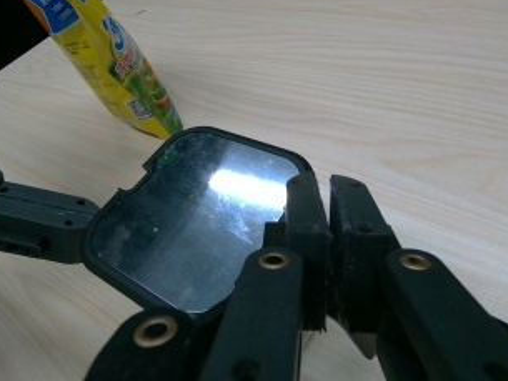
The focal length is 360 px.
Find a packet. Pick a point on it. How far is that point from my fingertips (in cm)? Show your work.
Where the fingertips would meet: pixel (319, 202), depth ≈ 11.2 cm
Packet: pixel (72, 12), depth ≈ 21.2 cm
Forward = object depth − fingertip depth = 21.2 − 11.2 = 10.0 cm
Right of the fingertips ≈ -13.8 cm
Down from the fingertips ≈ -10.6 cm
Straight-line distance = √(forward² + right² + down²) = √(10.0² + (-13.8)² + (-10.6)²) = 20.1 cm
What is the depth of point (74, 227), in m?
0.136
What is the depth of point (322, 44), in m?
0.342
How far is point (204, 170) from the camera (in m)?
0.133
